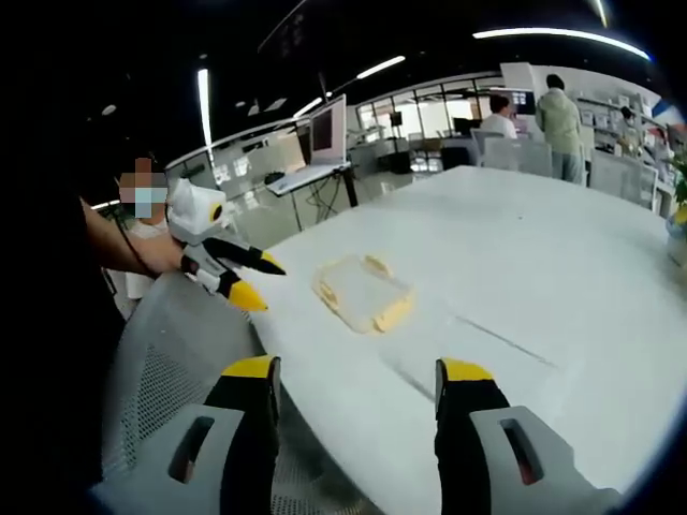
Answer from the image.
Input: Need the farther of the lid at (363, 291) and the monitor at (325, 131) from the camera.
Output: monitor
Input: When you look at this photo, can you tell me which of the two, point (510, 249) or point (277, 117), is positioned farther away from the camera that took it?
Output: point (277, 117)
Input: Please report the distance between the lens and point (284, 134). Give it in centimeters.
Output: 483.4
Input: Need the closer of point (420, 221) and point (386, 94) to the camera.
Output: point (420, 221)
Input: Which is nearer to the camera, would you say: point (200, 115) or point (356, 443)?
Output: point (356, 443)
